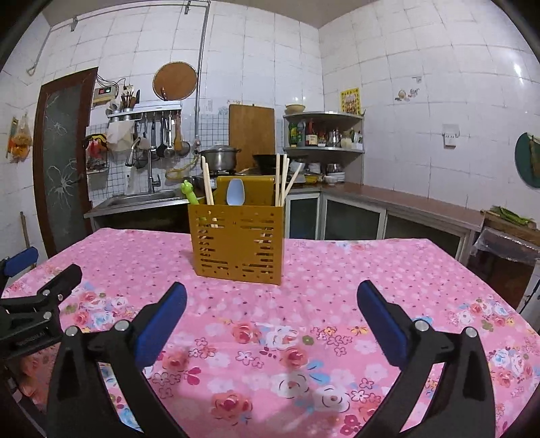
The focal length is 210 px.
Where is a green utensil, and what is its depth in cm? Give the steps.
Pixel: (189, 192)
Opposite edges: (183, 180), (193, 204)
Span in pixels = √((193 − 183)² + (204 − 180)²) = 26 px
Actual span ≈ 4.0 cm
Depth = focal length × actual span / span in pixels = 210 × 4.0 / 26 = 32.3 cm
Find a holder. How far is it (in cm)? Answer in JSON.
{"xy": [238, 243], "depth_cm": 31.8}
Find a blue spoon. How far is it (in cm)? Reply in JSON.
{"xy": [235, 192], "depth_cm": 36.4}
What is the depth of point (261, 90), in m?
1.617
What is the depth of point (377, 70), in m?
1.290
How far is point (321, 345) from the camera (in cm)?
20.2
